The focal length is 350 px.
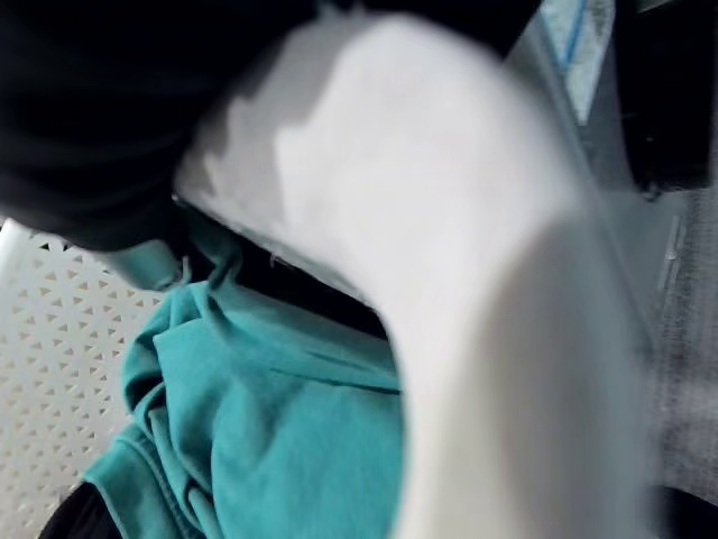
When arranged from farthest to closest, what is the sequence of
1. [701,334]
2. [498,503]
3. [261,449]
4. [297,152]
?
[701,334], [261,449], [297,152], [498,503]

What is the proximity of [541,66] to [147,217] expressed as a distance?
13.5 centimetres

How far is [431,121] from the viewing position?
5.9 centimetres

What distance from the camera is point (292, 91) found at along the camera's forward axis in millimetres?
67

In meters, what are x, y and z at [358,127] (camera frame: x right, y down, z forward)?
(0.001, -0.030, 0.065)

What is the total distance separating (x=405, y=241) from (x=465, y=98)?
0.025m

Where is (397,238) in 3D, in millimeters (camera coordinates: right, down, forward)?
(9, -10, 65)

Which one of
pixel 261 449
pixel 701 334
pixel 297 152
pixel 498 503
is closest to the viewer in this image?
pixel 498 503

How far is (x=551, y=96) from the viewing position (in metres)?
0.125

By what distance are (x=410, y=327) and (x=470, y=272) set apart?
0.048 feet

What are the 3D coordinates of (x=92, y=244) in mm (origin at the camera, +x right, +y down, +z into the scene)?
(-66, -12, 91)

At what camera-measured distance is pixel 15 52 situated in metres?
0.052

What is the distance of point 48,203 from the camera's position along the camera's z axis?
0.071 meters

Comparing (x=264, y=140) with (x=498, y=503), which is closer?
(x=498, y=503)

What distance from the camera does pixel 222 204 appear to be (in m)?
0.083

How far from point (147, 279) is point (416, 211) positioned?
0.294 feet

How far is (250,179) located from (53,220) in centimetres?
4.4

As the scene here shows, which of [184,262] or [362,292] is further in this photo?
[184,262]

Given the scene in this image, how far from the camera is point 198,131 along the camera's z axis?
7.6 cm

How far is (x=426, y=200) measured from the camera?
0.061m

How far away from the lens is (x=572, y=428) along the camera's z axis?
51mm

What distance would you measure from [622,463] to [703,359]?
51.7 centimetres

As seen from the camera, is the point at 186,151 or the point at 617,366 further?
the point at 186,151
